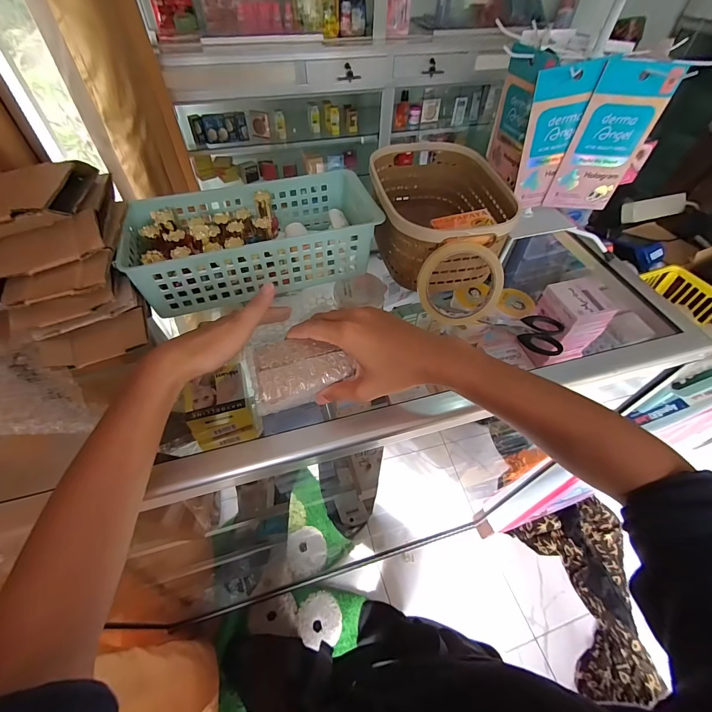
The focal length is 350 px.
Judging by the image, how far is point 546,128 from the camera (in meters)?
0.38

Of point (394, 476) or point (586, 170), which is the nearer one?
point (586, 170)

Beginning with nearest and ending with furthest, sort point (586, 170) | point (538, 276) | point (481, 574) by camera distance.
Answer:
point (586, 170)
point (538, 276)
point (481, 574)

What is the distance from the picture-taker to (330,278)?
0.47 m

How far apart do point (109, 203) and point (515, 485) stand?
1.14m

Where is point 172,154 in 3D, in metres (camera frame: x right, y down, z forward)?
(-0.578, -0.635, 1.112)

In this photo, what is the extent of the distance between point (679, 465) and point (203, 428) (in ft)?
1.77

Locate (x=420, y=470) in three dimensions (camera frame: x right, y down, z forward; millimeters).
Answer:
(244, 433, 1330)

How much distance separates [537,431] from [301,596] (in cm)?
108.7

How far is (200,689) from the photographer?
0.75 meters

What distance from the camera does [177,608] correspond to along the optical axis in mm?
929

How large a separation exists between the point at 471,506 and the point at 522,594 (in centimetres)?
28.9

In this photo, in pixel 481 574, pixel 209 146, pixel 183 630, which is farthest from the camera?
pixel 209 146

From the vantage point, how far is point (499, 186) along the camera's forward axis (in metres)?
0.45

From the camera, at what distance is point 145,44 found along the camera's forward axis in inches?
40.73

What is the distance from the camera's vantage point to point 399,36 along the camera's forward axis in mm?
1554

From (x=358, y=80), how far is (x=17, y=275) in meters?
1.60

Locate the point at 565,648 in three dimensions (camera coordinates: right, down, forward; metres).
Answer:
(0.620, 0.866, 1.046)

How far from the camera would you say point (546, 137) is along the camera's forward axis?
0.38 m

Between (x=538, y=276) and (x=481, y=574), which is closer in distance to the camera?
(x=538, y=276)

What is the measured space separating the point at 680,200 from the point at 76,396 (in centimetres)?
141.6

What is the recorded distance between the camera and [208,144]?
5.166 feet

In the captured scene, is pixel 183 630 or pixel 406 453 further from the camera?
pixel 406 453
